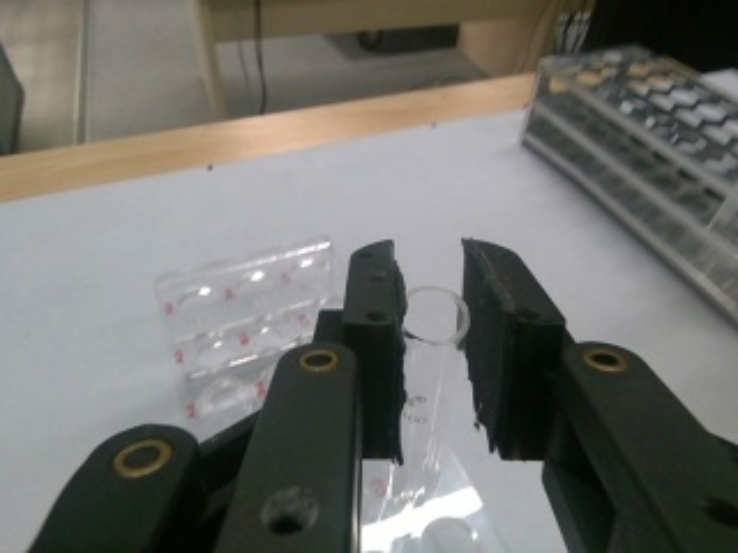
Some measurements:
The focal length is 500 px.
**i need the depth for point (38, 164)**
~417 mm

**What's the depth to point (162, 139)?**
~451 mm

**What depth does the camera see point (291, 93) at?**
~1895 mm

